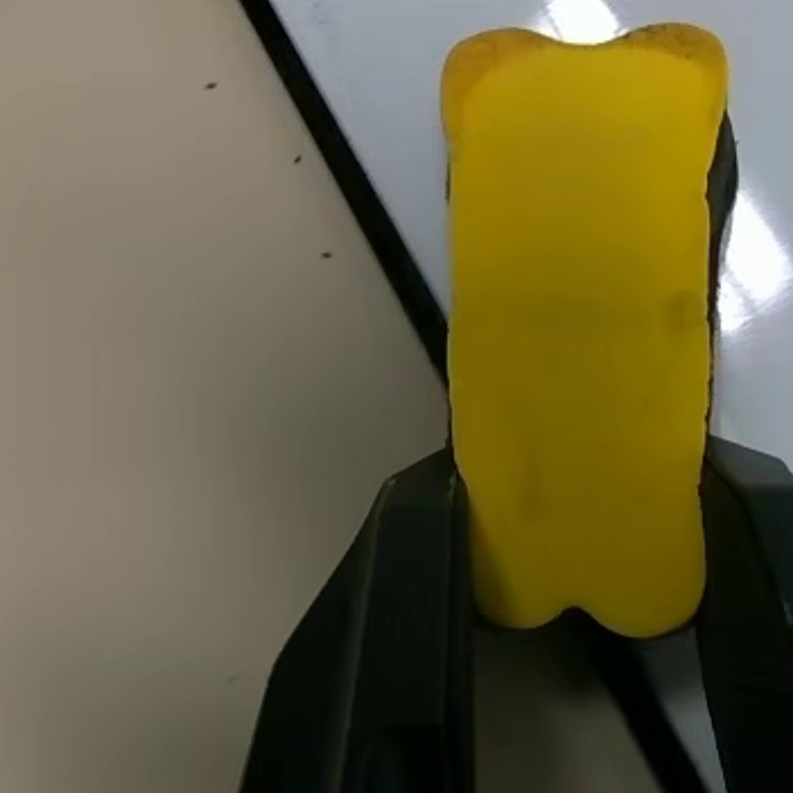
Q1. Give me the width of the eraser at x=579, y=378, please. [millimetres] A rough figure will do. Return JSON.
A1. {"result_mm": 26}

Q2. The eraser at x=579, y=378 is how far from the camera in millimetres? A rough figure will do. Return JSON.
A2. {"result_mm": 86}

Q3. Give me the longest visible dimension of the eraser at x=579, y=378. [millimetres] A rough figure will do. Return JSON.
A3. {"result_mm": 58}

